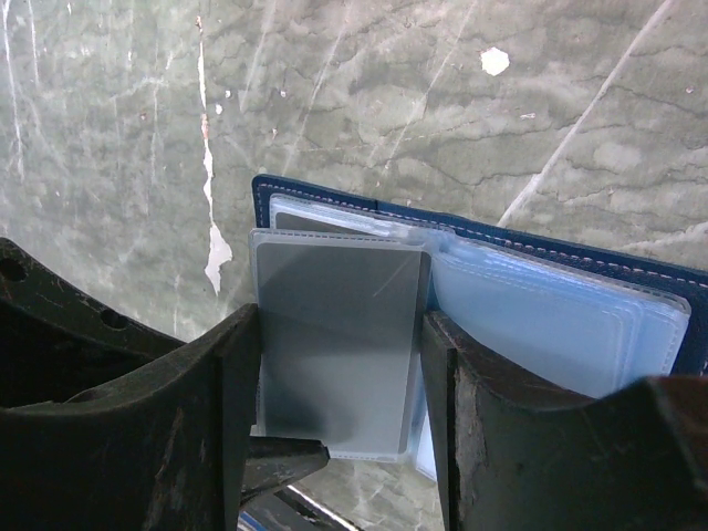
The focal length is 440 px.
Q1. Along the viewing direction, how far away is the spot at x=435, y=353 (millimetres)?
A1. Around 121 millimeters

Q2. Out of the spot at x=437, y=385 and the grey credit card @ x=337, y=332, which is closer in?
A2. The spot at x=437, y=385

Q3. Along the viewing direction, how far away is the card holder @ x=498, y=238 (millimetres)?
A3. Around 130 millimeters

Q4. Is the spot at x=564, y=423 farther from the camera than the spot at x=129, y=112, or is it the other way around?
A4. The spot at x=129, y=112

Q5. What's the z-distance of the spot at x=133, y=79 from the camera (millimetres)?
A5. Around 199 millimeters

